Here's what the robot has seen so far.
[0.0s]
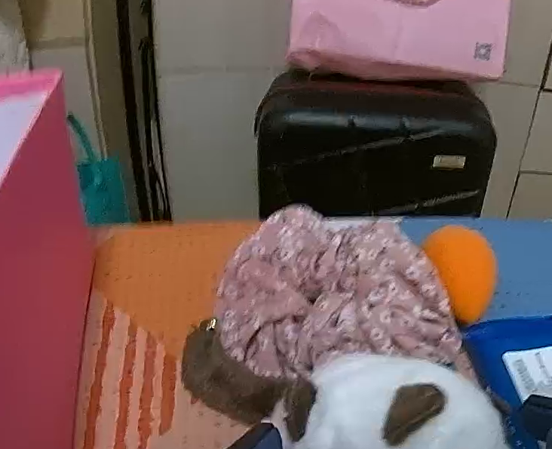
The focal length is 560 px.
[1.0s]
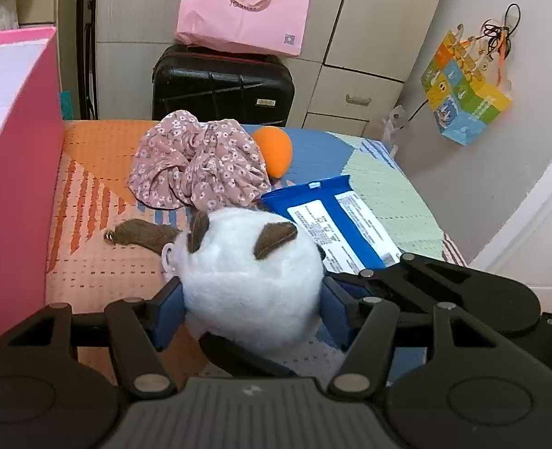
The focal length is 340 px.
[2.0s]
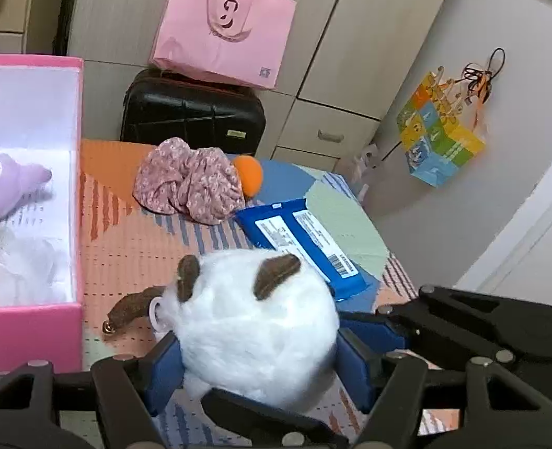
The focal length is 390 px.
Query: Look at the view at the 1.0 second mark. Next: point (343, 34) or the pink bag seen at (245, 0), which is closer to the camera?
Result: The pink bag seen at (245, 0) is nearer.
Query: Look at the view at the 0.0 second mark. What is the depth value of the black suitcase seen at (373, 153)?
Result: 78.9 cm, roughly.
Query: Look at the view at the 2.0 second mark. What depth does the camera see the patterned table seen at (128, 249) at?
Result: That's 31.4 cm.
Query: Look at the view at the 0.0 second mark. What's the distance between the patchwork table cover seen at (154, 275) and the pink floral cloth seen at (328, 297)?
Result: That's roughly 11.4 cm.
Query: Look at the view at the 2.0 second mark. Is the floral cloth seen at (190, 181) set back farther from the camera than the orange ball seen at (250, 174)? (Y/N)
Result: N
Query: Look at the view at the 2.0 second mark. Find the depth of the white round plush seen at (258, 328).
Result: 13.3 cm from the camera.
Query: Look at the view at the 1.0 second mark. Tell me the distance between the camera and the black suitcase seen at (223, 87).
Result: The black suitcase seen at (223, 87) sits about 75.1 cm away.
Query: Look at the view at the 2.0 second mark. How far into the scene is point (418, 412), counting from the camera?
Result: I'd say 7.5 cm.
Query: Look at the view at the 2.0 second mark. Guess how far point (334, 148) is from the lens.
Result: That's 136.3 cm.
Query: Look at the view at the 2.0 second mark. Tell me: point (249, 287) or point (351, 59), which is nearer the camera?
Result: Point (249, 287) is closer to the camera.
